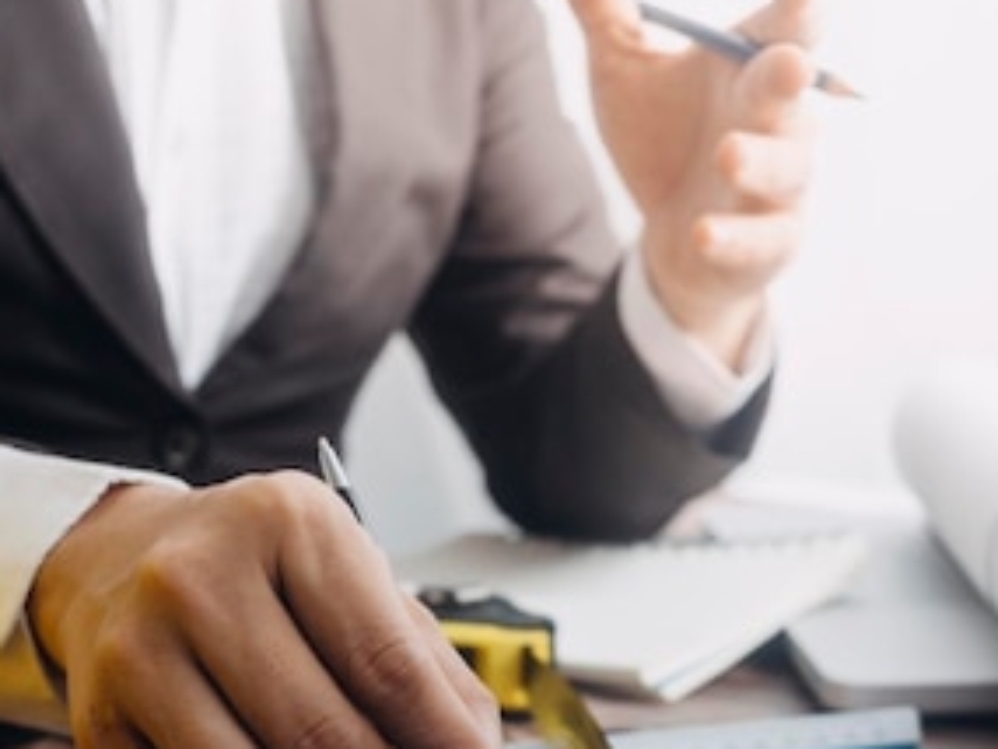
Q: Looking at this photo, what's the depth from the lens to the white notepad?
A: About 981 mm.
